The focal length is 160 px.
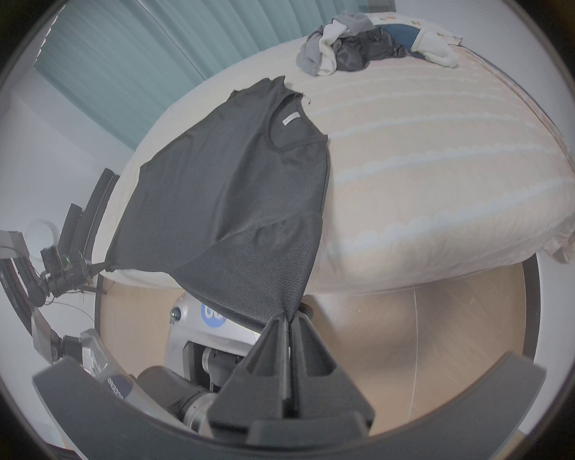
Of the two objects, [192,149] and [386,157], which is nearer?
[386,157]

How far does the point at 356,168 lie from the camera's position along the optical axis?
0.168 m

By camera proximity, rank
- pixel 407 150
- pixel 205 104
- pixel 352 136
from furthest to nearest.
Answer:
pixel 205 104
pixel 352 136
pixel 407 150

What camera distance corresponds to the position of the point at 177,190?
0.260 meters

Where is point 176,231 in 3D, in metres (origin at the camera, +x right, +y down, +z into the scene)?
(-0.182, 0.002, 0.228)

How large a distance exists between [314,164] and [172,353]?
633 mm

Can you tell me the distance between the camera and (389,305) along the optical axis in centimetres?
43.7

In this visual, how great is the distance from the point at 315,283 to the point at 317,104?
0.297m

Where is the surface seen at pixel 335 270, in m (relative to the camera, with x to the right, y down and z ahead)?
(0.051, 0.043, 0.161)

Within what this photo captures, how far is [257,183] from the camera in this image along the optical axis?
200 mm

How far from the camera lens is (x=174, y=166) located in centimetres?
29.1

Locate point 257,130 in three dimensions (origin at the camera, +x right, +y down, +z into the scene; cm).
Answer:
(-4.9, -16.6, 23.8)

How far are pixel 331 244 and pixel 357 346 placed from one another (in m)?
0.482

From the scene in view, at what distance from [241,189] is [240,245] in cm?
7.7

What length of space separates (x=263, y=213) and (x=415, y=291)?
56.2 cm

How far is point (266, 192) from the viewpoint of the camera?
190mm

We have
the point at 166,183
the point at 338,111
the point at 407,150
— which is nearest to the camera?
the point at 407,150

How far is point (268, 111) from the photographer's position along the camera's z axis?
255 millimetres

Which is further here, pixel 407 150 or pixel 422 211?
pixel 407 150

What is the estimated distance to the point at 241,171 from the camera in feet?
0.683

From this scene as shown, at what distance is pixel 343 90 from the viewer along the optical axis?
9.38 inches

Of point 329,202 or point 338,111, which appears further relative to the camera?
point 338,111

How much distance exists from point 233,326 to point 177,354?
27.4 cm
